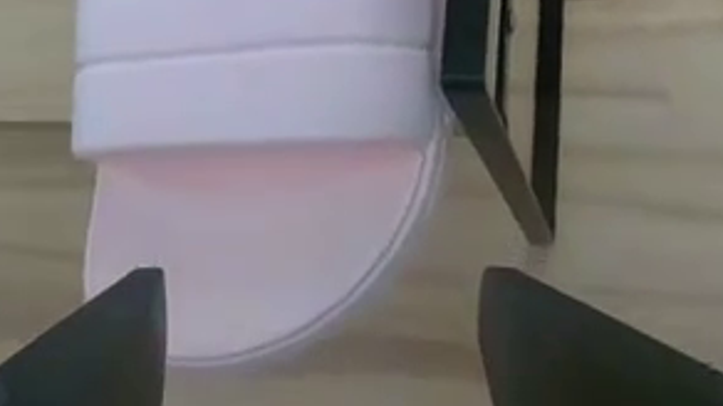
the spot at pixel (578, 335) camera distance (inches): 3.5
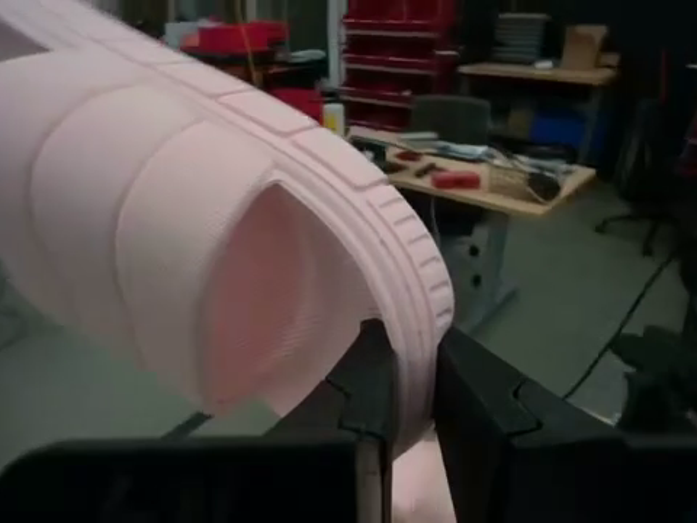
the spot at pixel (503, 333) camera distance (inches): 96.1
